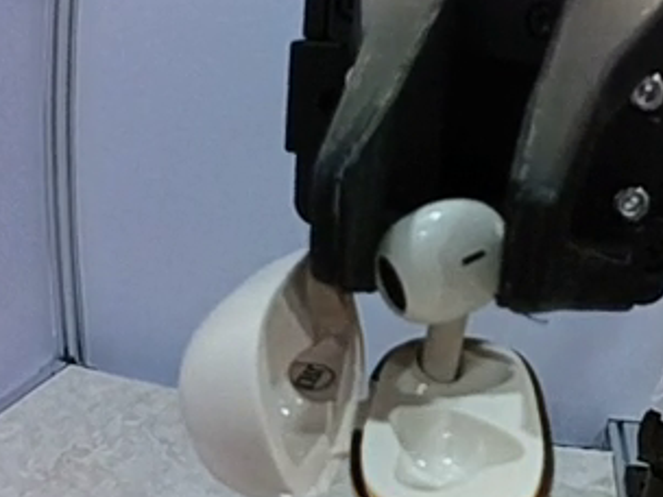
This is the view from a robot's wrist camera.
How wide does the hand have to open to take the earbud?
1.6 cm wide.
What's the camera depth reading for the earbud?
About 9.2 cm.
